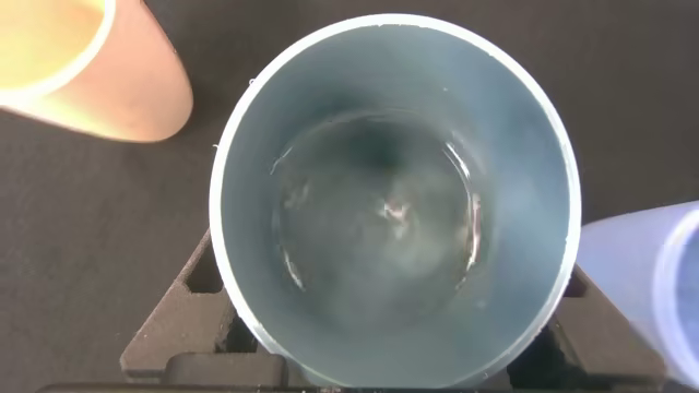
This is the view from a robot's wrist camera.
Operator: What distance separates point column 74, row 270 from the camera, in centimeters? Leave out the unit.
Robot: 22.4
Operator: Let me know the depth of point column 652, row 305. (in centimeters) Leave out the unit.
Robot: 12.9
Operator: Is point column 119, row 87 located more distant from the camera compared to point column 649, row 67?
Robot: nope
